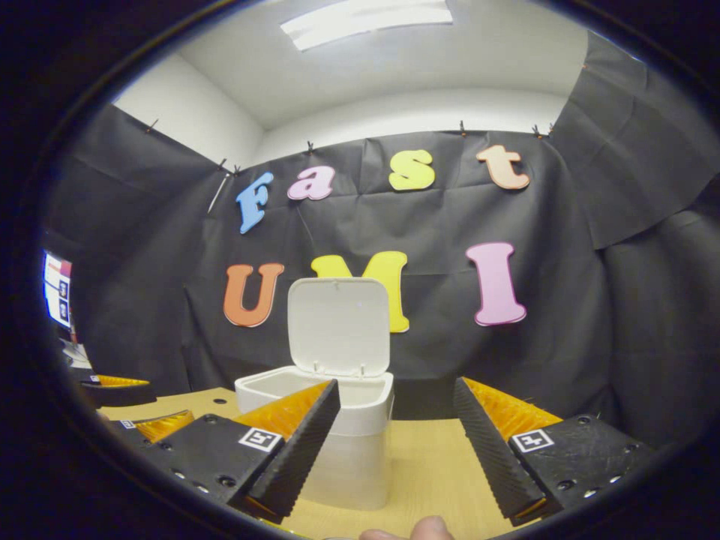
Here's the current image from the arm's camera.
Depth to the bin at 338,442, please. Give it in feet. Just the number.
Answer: 0.7
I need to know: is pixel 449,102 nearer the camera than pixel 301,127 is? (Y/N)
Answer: Y.
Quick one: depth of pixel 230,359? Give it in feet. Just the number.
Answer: 2.9
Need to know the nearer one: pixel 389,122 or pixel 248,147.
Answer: pixel 389,122
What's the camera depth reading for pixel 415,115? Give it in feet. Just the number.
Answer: 5.3
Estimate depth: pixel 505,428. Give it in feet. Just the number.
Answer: 0.2
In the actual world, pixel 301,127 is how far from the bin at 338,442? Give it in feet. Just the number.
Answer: 9.1
